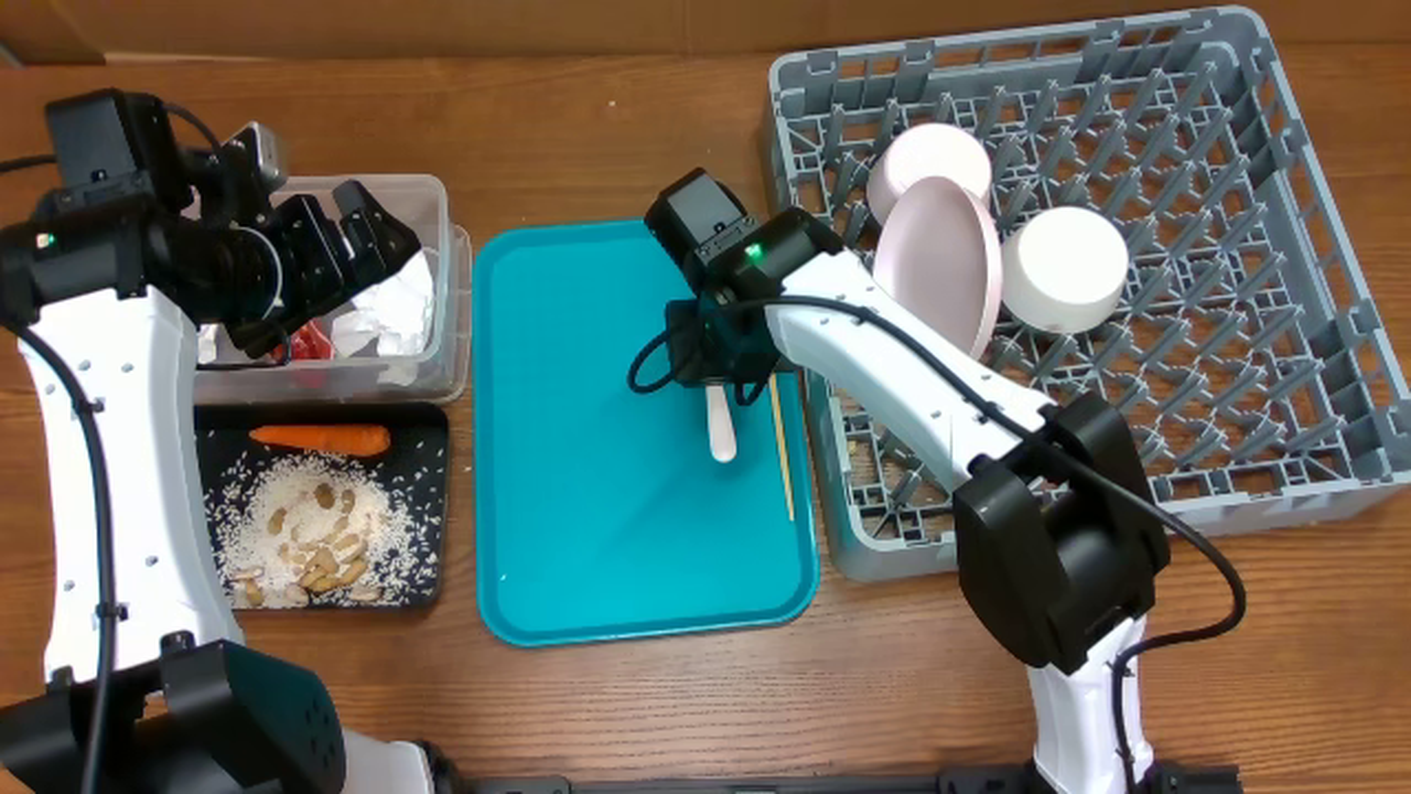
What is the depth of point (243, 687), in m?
0.403
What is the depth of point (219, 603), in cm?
44.2
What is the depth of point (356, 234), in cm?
64.6
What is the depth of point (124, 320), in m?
0.457
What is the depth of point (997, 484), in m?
0.480
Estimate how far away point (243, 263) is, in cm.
59.3
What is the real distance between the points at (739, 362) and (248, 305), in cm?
34.0
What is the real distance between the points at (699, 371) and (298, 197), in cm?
31.2
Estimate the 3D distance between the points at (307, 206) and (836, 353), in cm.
34.3
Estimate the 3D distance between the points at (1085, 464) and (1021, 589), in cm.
8.3
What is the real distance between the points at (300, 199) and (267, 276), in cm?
5.7
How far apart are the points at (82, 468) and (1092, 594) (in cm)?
47.4
